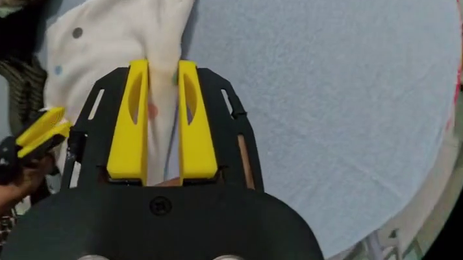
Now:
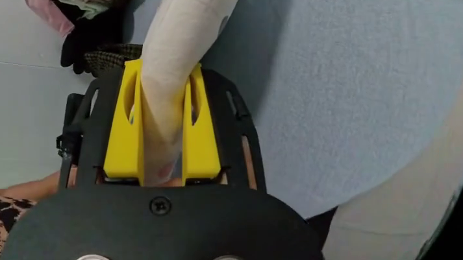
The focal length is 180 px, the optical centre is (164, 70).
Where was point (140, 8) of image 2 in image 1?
[53, 17]
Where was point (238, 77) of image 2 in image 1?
hidden
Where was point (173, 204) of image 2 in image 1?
on the gripper
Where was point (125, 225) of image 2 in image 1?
on the gripper
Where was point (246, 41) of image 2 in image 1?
hidden
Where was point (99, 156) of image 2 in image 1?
on the gripper
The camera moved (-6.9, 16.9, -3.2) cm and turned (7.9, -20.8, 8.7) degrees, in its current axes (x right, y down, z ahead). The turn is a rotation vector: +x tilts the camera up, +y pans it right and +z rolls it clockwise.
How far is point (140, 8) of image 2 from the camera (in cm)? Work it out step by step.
In image 1: (53, 17)
Lens distortion: too large to triangulate
Estimated depth ~ 58.5 cm
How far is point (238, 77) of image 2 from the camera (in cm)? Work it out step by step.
In image 1: hidden, so can't triangulate
Estimated depth ~ 26.4 cm
